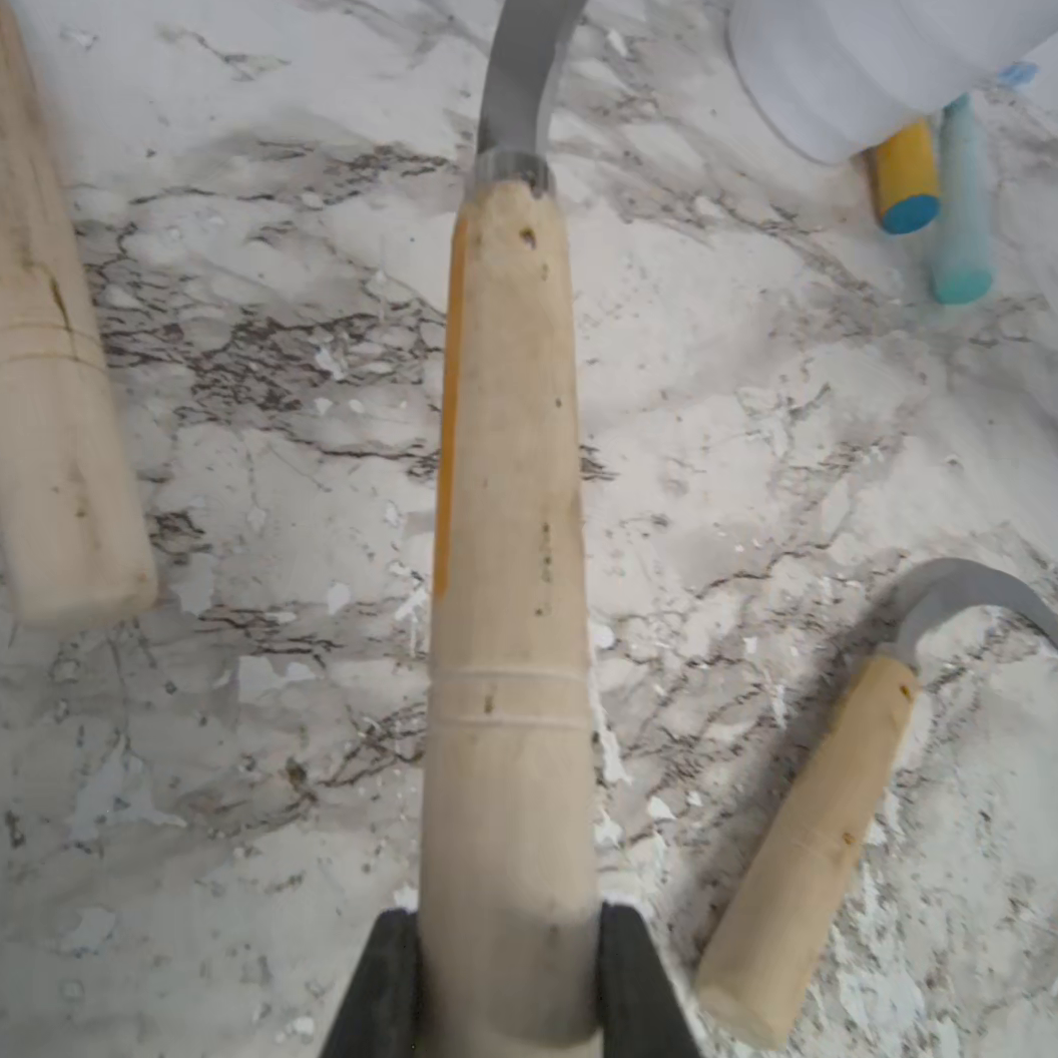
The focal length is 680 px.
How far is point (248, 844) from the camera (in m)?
0.14
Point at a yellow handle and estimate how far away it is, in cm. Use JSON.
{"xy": [770, 936], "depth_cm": 17.4}
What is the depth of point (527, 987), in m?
0.07
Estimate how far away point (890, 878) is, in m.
0.22
